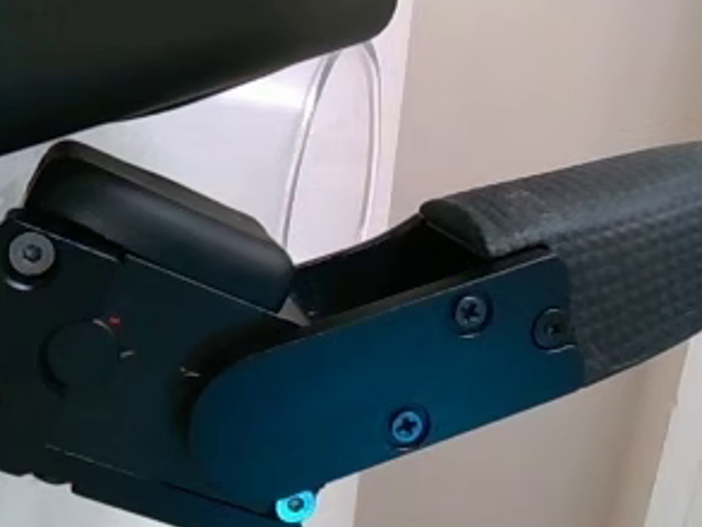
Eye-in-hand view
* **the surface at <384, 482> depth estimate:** 32.3 in
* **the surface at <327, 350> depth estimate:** 3.7 in
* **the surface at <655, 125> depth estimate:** 25.9 in
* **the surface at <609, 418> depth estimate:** 30.2 in
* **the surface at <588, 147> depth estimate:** 26.4 in
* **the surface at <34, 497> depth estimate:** 8.7 in
